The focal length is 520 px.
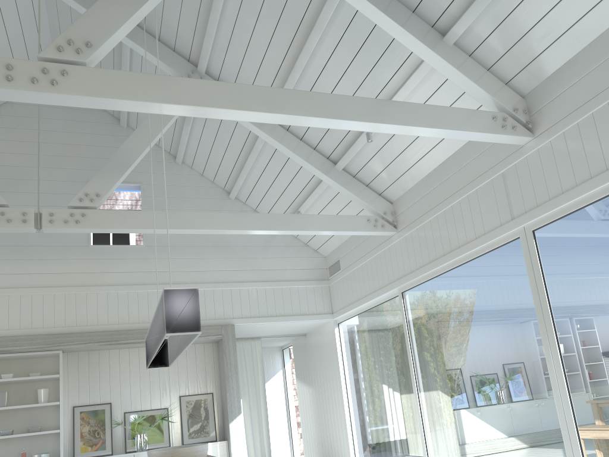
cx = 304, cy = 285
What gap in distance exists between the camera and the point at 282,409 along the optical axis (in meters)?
11.0

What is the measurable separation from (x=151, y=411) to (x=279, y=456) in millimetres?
3978

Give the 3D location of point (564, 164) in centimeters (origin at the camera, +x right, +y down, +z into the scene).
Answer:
(204, -96, 413)

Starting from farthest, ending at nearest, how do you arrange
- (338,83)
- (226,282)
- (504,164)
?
(226,282) → (338,83) → (504,164)

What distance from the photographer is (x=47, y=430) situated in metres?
7.15

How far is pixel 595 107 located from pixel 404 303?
10.4 feet

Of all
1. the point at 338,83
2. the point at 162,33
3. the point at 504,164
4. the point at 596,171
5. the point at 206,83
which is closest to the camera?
the point at 206,83

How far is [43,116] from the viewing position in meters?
7.70

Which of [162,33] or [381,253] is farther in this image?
[381,253]

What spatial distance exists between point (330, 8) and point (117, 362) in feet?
17.9

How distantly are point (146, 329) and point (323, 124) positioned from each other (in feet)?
15.2

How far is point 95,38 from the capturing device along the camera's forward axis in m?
3.30

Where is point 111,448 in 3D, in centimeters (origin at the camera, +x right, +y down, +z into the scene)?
(-264, 223, 718)

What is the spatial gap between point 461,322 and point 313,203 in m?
2.98

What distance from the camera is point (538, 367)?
4471mm

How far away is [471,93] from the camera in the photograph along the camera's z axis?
14.5 feet

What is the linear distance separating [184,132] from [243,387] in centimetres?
428

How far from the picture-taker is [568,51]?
4.00 meters

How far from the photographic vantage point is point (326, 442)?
8873 millimetres

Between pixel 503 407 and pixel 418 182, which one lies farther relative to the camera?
pixel 418 182

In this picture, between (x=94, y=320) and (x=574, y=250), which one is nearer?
(x=574, y=250)

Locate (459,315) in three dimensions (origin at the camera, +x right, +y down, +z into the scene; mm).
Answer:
(1614, 302, 5462)

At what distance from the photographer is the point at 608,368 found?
3.84 m
